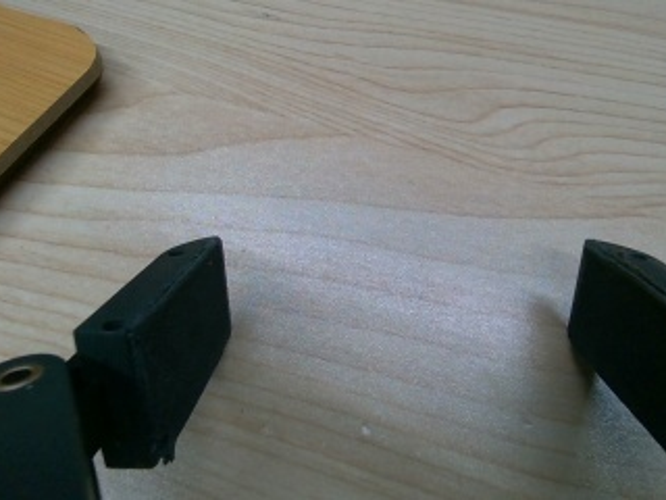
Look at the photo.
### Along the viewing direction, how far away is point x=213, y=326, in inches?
3.3 in.

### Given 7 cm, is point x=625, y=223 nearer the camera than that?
No.

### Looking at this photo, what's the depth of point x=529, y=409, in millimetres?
93 mm.

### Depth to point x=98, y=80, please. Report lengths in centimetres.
14.3 cm.

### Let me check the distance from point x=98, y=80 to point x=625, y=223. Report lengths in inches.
6.2 in.

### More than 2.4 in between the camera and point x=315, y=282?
Yes.

